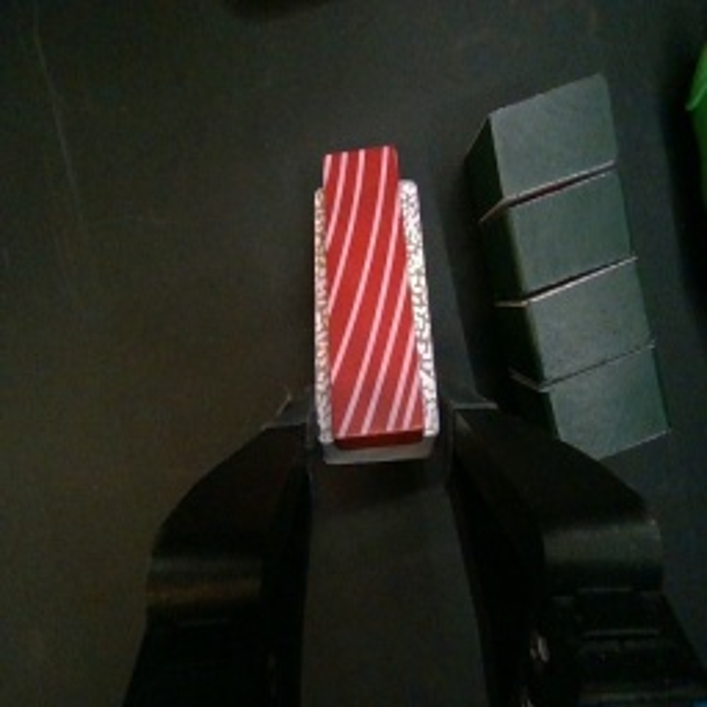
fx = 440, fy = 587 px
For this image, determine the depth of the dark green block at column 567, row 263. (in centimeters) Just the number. 14.2
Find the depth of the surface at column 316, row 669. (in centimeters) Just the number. 18.7
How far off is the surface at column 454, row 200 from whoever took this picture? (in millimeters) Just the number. 183
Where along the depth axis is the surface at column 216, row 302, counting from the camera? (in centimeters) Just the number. 18.7
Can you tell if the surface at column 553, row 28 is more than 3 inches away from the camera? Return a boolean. true
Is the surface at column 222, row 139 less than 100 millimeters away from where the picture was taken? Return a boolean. false
